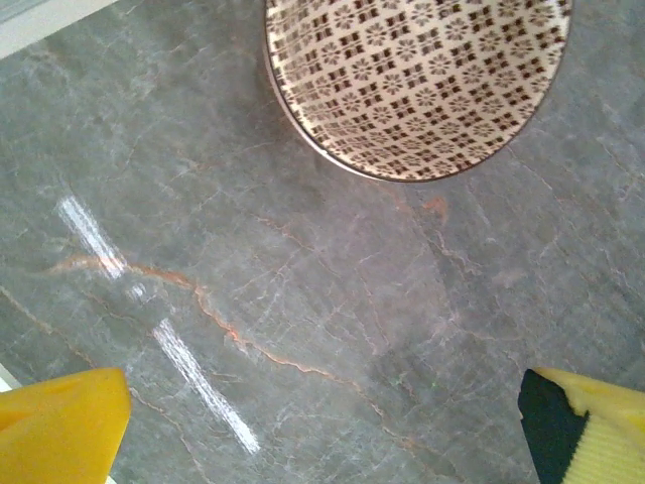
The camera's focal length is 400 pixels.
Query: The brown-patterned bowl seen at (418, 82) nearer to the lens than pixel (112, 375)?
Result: no
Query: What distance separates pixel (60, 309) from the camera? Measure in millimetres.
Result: 224 millimetres
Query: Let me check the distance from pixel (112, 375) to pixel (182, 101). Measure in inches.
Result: 6.1 inches
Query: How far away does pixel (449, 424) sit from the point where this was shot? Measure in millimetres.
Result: 300 millimetres
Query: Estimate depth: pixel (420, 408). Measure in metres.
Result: 0.290 metres
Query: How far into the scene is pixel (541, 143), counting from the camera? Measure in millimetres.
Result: 245 millimetres
